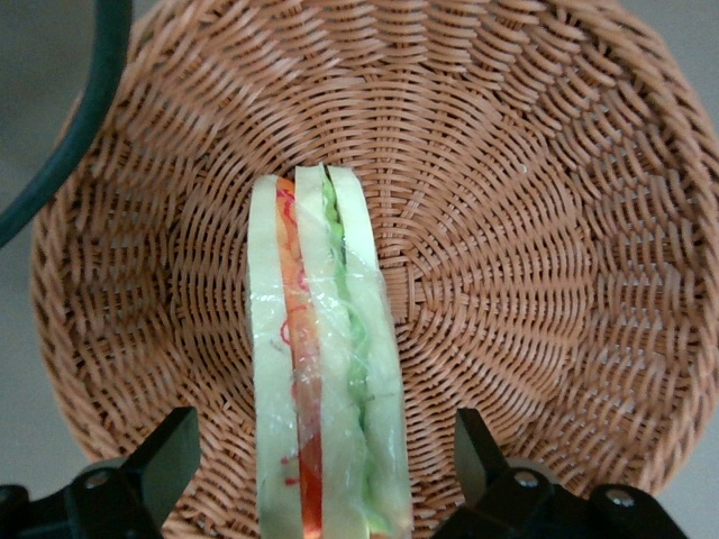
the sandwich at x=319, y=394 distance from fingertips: 0.033 metres
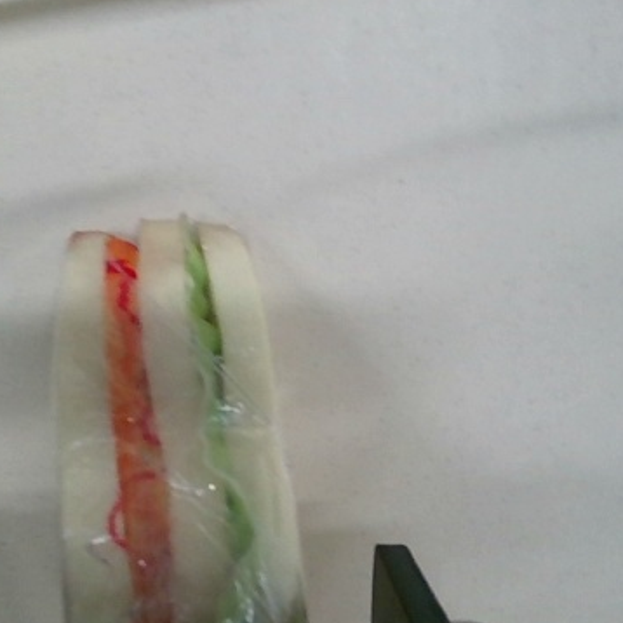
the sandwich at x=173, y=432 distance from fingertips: 0.040 metres
